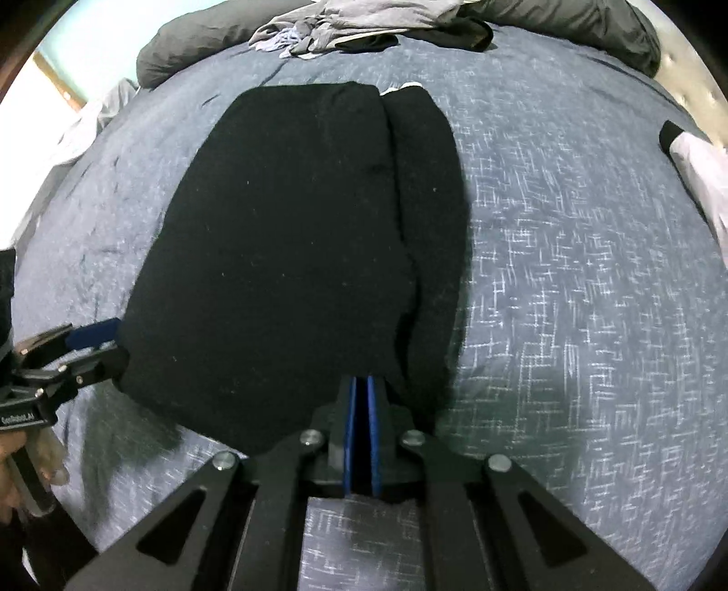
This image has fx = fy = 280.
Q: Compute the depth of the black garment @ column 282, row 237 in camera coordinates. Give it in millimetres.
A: 151mm
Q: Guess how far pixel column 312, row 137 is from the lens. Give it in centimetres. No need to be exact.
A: 17cm
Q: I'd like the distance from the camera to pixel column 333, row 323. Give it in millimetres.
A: 135mm
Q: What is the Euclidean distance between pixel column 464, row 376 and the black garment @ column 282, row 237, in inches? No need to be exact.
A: 5in
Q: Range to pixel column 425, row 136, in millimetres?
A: 166mm
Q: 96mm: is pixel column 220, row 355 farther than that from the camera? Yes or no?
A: yes
